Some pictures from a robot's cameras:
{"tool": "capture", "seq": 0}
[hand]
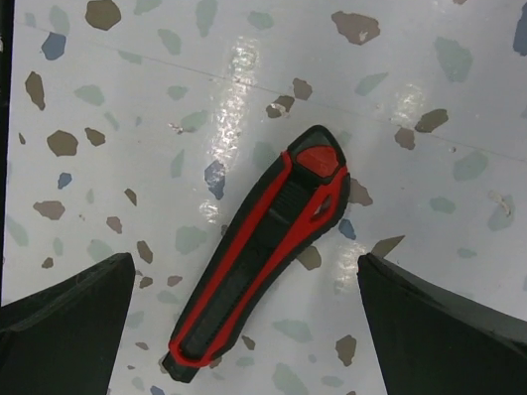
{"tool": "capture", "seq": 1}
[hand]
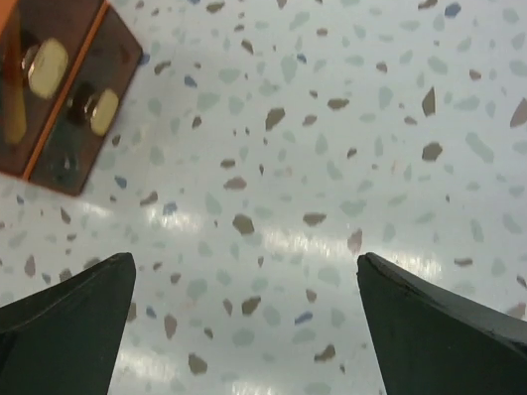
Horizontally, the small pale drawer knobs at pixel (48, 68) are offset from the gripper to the left.
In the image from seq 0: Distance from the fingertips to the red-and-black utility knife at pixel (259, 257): 3.7 centimetres.
